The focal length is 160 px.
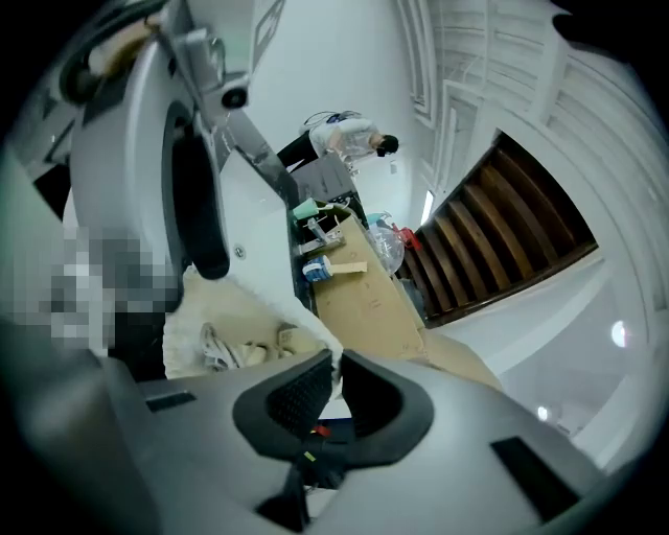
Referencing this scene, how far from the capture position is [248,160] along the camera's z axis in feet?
1.347

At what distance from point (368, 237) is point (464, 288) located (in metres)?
1.759

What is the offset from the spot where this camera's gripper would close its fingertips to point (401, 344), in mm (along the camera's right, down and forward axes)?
(176, 137, 268)

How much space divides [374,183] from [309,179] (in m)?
2.291

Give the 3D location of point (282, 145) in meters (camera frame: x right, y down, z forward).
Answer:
(-0.787, -1.825, 1.880)

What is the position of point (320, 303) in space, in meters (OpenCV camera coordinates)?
(-0.057, 0.112, 0.540)

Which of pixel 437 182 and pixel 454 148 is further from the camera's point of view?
pixel 437 182

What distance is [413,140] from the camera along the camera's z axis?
6.635ft

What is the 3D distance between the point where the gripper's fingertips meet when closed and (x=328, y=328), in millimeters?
411

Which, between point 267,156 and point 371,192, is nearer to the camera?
point 267,156

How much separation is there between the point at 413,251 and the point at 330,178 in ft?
6.488

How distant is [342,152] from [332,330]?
1651 mm

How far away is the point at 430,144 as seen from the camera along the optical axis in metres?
2.061

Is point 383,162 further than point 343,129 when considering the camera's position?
Yes

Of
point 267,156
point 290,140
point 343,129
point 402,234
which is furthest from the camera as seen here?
point 290,140

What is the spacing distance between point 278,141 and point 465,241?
280.8 cm

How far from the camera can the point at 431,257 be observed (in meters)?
2.101

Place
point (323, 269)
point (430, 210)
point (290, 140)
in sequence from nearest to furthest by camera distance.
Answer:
1. point (323, 269)
2. point (290, 140)
3. point (430, 210)

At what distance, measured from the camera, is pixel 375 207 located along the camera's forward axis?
3369 millimetres

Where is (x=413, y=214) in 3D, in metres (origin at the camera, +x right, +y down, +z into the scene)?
(1.956, -1.448, 3.701)

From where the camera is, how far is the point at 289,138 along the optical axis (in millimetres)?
1806

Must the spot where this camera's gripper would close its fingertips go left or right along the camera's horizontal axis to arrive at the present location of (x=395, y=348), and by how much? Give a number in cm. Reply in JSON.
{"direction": "right", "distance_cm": 16.1}

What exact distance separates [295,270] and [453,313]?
2138mm

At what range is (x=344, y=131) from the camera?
46.46 inches

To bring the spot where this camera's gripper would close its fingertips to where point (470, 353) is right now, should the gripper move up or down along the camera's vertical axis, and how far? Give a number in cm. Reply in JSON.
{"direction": "down", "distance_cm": 30.0}

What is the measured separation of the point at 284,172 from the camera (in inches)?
27.55

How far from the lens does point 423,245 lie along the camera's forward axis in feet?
7.244
